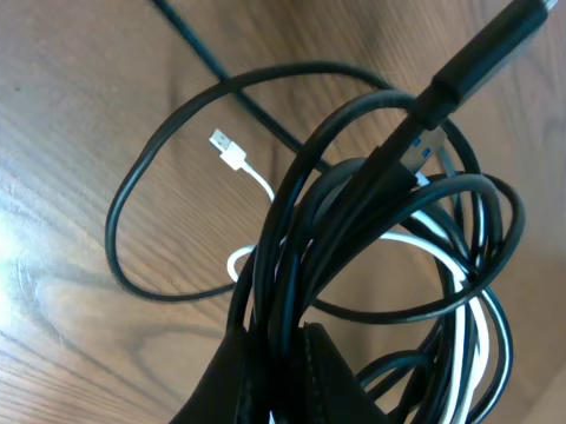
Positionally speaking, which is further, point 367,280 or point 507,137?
point 507,137

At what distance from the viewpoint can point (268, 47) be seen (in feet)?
0.938

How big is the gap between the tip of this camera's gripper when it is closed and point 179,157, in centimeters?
21.4

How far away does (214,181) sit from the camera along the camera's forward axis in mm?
300

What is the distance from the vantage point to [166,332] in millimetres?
322

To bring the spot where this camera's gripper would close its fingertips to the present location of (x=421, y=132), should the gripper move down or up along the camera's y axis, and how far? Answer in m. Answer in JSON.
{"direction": "up", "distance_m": 0.050}

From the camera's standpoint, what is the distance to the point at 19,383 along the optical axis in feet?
0.911

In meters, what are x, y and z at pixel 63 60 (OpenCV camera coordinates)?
(-0.134, -0.092, 0.229)

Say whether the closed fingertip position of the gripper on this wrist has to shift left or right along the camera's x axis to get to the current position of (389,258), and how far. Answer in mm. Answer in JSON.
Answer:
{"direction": "right", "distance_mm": 119}

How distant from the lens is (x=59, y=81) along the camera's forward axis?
0.232 meters

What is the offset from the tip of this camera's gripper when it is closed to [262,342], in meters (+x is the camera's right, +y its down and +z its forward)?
(-0.002, -0.005, -0.011)

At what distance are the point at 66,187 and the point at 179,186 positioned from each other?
0.248 ft

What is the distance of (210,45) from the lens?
26.7 centimetres

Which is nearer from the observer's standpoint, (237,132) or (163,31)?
(163,31)

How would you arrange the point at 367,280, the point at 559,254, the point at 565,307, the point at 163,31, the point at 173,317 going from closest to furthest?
the point at 163,31, the point at 173,317, the point at 367,280, the point at 559,254, the point at 565,307

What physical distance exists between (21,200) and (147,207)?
7.9cm

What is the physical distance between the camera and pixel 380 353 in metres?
0.469

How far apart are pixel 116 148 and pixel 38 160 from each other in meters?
0.047

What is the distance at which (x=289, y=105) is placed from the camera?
0.309m

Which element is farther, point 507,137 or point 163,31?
point 507,137

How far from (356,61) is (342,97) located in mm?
31

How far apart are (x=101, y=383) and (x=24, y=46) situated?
0.254 meters

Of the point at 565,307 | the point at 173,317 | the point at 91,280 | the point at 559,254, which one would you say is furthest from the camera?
the point at 565,307

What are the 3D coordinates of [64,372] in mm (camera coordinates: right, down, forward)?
(-169, 125, 291)

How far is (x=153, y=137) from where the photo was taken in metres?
0.268

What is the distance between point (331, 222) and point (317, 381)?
0.113ft

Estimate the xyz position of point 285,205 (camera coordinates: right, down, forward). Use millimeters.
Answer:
(1, -2, 90)
